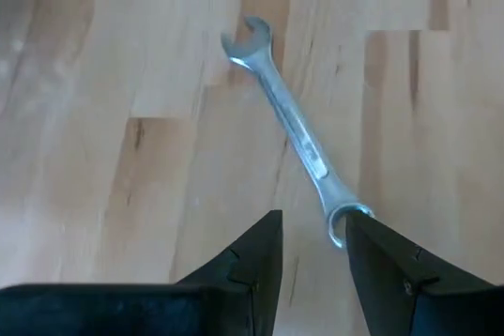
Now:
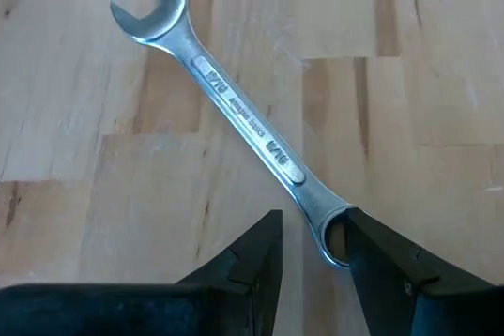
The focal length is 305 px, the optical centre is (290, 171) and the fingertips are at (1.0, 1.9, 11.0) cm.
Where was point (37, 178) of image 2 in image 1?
[156, 115]
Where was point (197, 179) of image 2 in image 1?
[272, 143]
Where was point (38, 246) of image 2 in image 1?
[156, 173]
